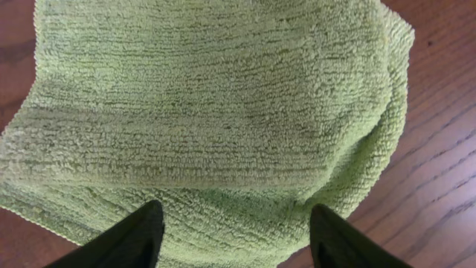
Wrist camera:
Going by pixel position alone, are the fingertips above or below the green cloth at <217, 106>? below
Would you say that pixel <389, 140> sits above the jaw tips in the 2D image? yes
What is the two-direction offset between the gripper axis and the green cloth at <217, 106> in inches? left 0.4 inches, up 1.1 inches
